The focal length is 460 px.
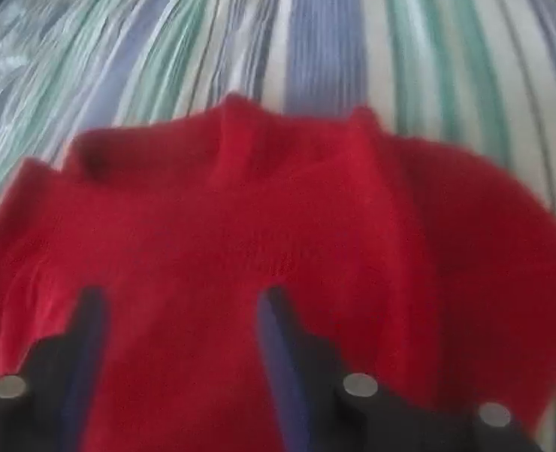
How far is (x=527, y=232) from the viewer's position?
13.3cm

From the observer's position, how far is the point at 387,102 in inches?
7.80

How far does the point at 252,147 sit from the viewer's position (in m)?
0.213

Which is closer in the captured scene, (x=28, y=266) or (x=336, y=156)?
(x=336, y=156)

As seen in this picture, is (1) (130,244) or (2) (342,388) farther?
(1) (130,244)

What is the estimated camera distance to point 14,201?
0.293 m

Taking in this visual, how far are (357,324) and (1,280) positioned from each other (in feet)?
0.810

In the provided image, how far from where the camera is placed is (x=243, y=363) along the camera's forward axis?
0.158m

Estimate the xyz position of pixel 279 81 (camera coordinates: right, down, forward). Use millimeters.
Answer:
(3, -79, 249)

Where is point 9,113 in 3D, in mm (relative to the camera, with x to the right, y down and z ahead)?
(-337, -140, 505)

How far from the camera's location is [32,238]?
279 mm

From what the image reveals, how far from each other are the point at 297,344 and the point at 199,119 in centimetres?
17.7

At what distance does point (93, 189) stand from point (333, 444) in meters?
0.240

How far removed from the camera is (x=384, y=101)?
199 mm

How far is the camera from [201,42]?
1.039 feet

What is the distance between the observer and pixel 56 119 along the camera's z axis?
401 millimetres

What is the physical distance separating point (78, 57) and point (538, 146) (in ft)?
1.555

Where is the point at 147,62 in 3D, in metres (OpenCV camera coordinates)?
(-0.101, -0.130, 0.344)

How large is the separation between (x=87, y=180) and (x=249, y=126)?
0.405ft

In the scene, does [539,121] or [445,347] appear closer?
[445,347]

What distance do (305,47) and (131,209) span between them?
0.440 ft

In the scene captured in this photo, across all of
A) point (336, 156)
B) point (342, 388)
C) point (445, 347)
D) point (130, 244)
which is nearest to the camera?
point (342, 388)

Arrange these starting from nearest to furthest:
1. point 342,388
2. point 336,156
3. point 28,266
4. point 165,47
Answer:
point 342,388, point 336,156, point 28,266, point 165,47
